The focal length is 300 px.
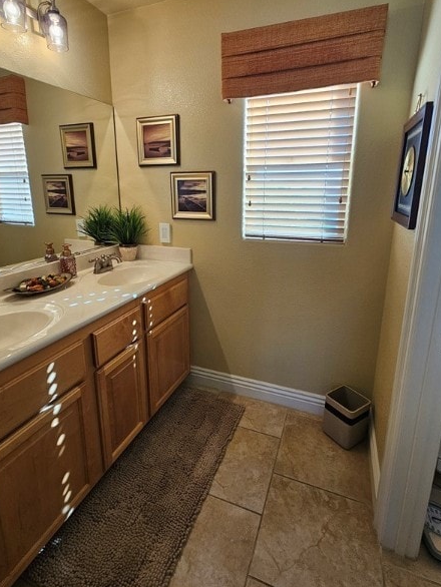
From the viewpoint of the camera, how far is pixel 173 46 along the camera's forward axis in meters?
1.66

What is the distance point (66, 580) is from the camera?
1235 millimetres

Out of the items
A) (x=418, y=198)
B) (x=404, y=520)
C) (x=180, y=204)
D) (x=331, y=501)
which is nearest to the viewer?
(x=418, y=198)

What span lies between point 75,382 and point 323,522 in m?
1.22

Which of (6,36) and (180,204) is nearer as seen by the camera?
(6,36)

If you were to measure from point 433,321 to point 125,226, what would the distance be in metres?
1.78

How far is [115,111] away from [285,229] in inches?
54.9

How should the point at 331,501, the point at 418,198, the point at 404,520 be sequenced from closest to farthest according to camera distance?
the point at 418,198
the point at 404,520
the point at 331,501

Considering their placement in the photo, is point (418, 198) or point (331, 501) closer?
point (418, 198)

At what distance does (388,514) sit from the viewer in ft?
4.37

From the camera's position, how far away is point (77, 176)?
5.80 feet

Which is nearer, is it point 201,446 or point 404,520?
point 404,520

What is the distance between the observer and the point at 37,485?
3.75ft

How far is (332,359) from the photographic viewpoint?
6.38 feet

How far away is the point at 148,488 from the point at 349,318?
1376mm

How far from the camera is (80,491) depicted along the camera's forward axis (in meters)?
1.37

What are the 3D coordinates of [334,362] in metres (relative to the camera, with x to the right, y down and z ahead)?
(0.69, 0.40, 1.95)

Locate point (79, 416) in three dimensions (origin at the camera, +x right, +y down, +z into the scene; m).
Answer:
(-0.57, 0.49, 1.29)

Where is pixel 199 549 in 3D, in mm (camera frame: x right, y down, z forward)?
(-86, 1009, 1348)

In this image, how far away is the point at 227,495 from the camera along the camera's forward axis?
1560mm

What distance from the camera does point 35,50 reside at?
140 centimetres

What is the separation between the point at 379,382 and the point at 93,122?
2.29 meters

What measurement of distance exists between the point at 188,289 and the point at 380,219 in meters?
1.24
